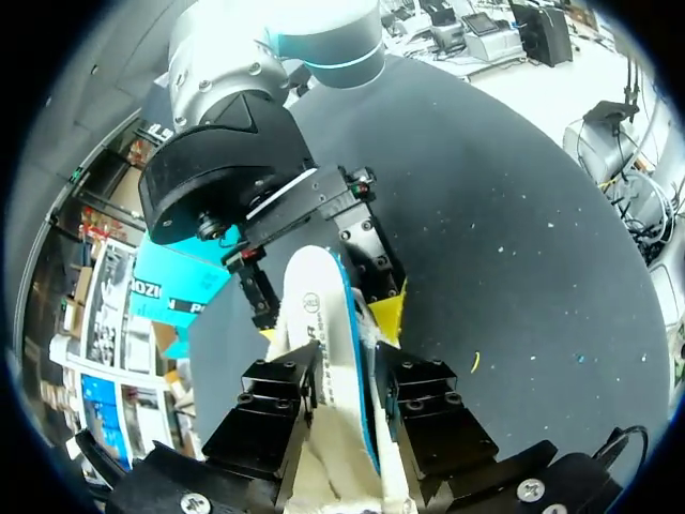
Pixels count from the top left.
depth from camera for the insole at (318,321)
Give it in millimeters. approx. 126mm
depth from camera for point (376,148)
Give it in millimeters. approx. 216mm
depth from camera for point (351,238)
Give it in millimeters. approx. 123mm
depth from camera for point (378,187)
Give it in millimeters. approx. 198mm
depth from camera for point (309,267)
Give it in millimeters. approx. 132mm
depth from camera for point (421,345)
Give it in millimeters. approx. 136mm
